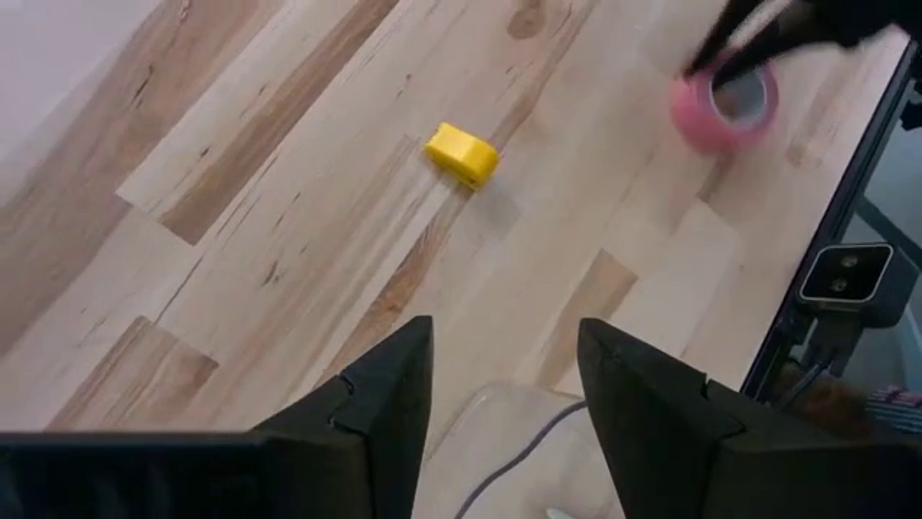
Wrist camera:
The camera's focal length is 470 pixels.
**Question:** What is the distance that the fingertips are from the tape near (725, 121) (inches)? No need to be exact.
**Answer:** 10 in.

